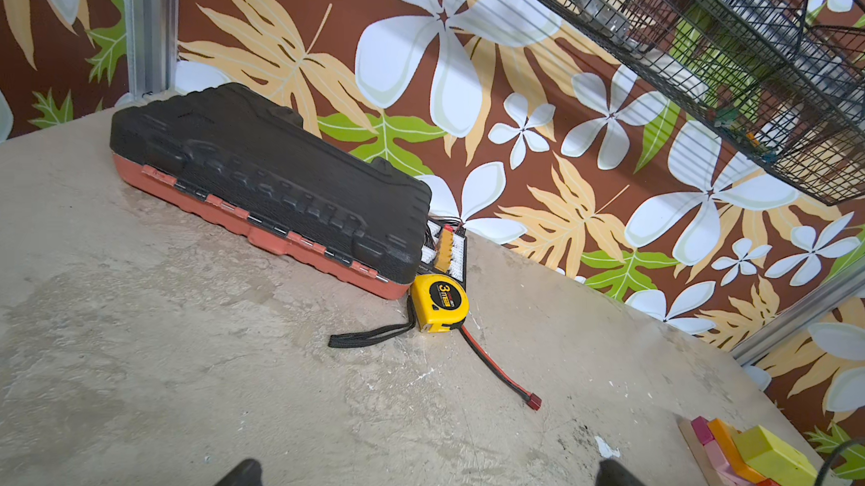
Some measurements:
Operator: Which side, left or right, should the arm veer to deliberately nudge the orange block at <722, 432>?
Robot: Right.
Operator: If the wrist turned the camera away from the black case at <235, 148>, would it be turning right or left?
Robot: Right.
